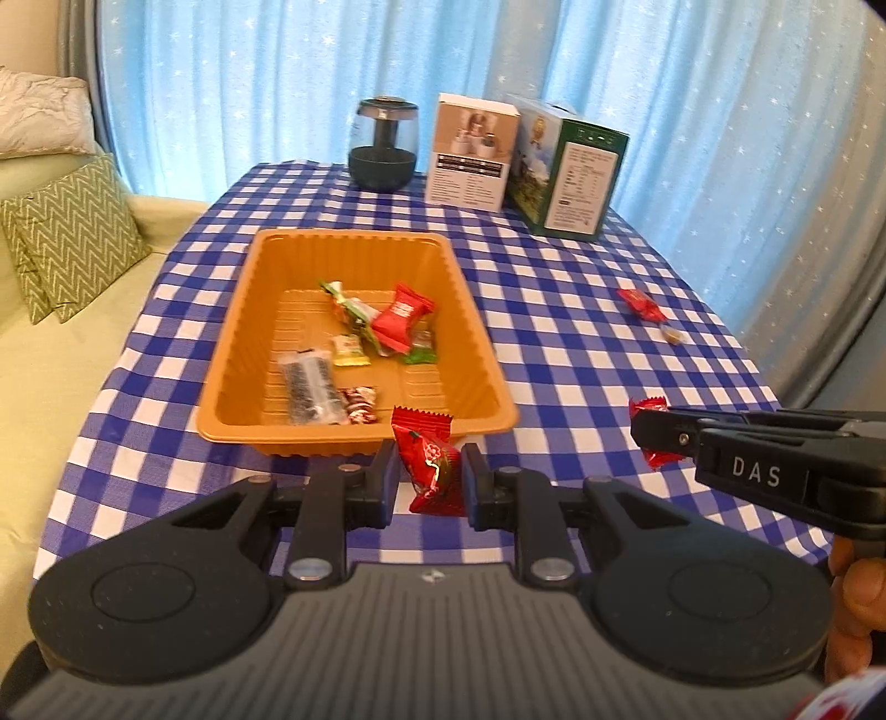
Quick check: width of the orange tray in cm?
21.5 cm
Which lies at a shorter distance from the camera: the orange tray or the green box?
The closer one is the orange tray.
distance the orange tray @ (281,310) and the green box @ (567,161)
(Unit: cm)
About 46.5 cm apart.
